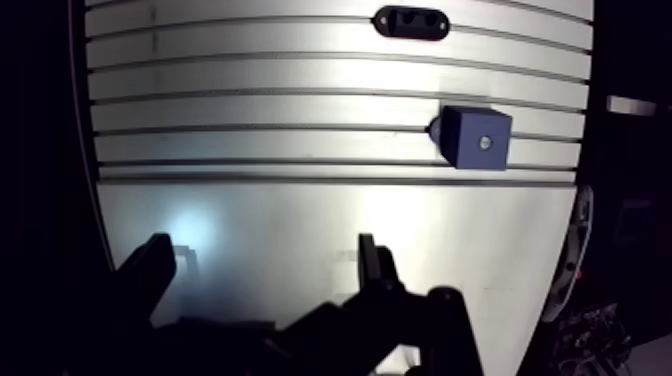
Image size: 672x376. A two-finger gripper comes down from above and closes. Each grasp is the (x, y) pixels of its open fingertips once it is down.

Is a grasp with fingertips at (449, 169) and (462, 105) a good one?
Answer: Yes

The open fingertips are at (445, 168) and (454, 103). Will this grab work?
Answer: Yes

